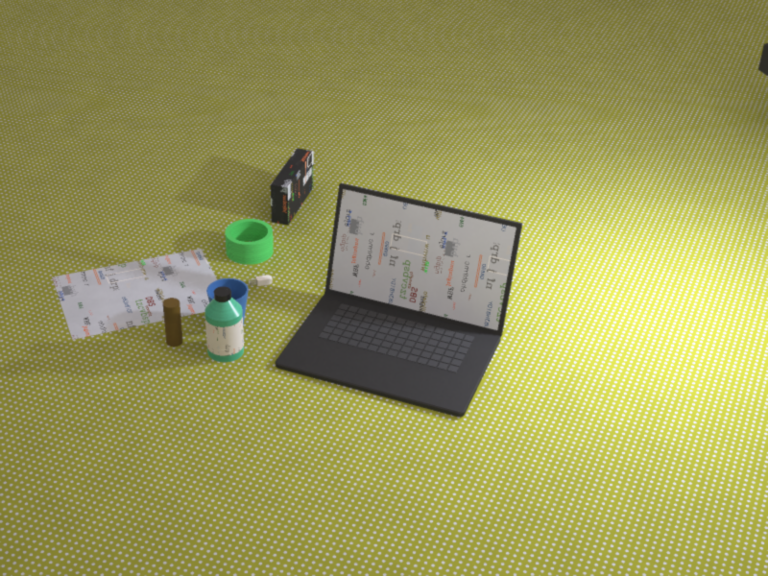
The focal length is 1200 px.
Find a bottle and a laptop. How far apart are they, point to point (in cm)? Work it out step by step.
Bottle: pixel (224, 326), depth ≈ 208.8 cm
Laptop: pixel (408, 300), depth ≈ 224.5 cm
Offset in the image plane ≈ 32.7 cm
Depth offset = 224.5 - 208.8 = 15.7 cm
Straight-line distance = sqrt(offset in the image plane^2 + depth offset^2) = sqrt(32.7^2 + 15.7^2) = 36.3 cm
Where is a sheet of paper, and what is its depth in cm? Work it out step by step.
Location: (133, 292)
Edge pixels: (63, 308), (215, 277)
Span in the image = sqrt((215 - 63)^2 + (308 - 277)^2) = 155 px
Real span ≈ 29.4 cm
Depth = focal length * real span / span in the image = 1200 * 29.4 / 155 = 227.6 cm
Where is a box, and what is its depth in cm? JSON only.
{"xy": [292, 186], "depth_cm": 248.4}
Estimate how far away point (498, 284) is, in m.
2.179
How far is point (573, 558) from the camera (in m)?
1.785
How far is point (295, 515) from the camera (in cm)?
183.8
